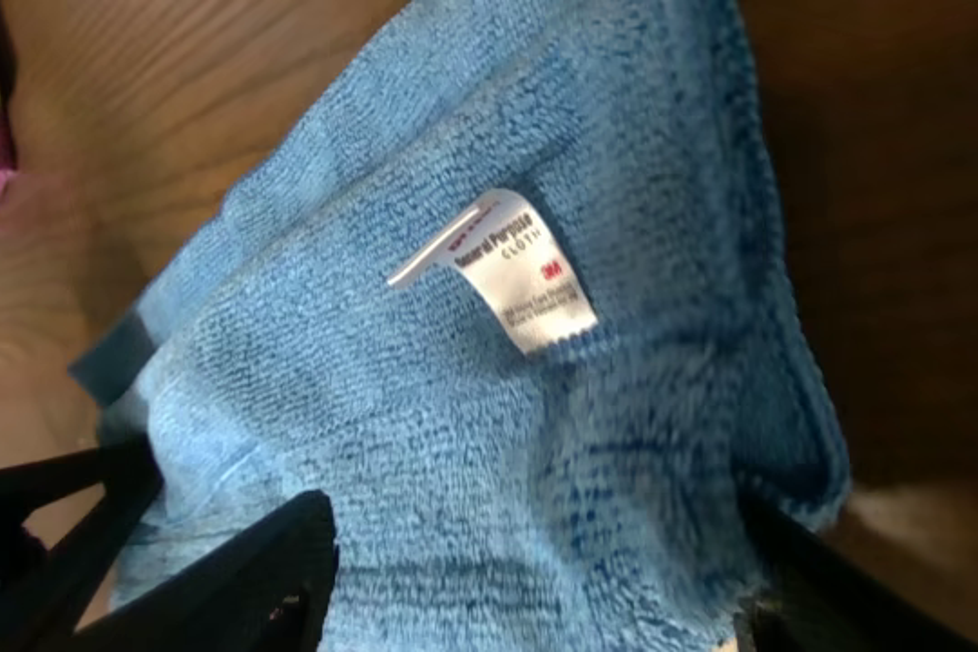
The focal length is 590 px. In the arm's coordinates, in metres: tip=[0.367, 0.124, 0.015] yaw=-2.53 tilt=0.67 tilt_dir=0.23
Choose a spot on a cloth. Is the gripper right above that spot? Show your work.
Cloth: at (533, 477)
Going straight down, the gripper lands at: (547, 521)
Offset right in the picture: about -0.008 m
Offset up in the picture: about 0.003 m
Picture right, in the arm's axes = (cos(yaw), sin(yaw)) = (cos(-2.53), sin(-2.53)) = (-0.819, -0.574)
Picture up, in the arm's axes = (-sin(yaw), cos(yaw)) = (0.574, -0.819)
Move = offset right * picture right + offset up * picture up = -0.008 * (-0.819, -0.574) + 0.003 * (0.574, -0.819) = (0.008, 0.002) m
Goal = tip + move = (0.367, 0.124) + (0.008, 0.002) = (0.375, 0.126) m
Length of the move = sqrt(0.008^2 + 0.002^2) = 0.008 m
Lined up (within 0.02 m)? 0.008 < 0.02, so yes
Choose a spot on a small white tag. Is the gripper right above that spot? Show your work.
Small white tag: at (497, 243)
Going straight down, the gripper lands at: (547, 521)
Offset right in the picture: about -0.016 m
Offset up in the picture: about 0.045 m
Picture right, in the arm's axes = (cos(yaw), sin(yaw)) = (cos(-2.53), sin(-2.53)) = (-0.819, -0.574)
Picture up, in the arm's axes = (-sin(yaw), cos(yaw)) = (0.574, -0.819)
Move = offset right * picture right + offset up * picture up = -0.016 * (-0.819, -0.574) + 0.045 * (0.574, -0.819) = (0.039, -0.028) m
Goal = tip + move = (0.367, 0.124) + (0.039, -0.028) = (0.406, 0.096) m
Length of the move = sqrt(0.039^2 + (-0.028)^2) = 0.048 m
Lined up (within 0.02 m)? 0.048 >= 0.02, so no
